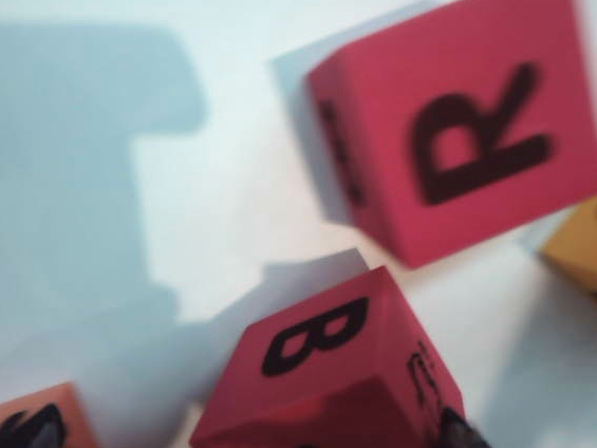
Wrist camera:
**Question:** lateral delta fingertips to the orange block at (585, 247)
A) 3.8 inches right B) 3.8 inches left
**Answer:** A)

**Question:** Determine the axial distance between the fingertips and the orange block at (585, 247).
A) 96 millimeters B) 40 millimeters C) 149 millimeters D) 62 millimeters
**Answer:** D)

